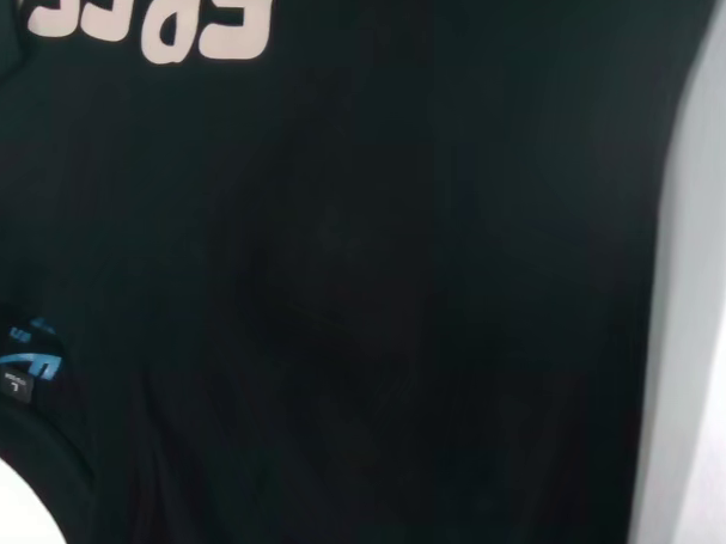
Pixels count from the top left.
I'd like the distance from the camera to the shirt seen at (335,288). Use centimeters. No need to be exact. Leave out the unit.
25

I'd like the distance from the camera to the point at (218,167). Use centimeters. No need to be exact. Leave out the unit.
29

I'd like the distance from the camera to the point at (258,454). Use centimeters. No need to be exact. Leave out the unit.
26

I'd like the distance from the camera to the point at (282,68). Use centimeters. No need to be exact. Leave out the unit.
28

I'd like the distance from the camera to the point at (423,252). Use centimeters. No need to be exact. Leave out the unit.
24

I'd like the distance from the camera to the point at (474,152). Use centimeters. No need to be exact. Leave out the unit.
23

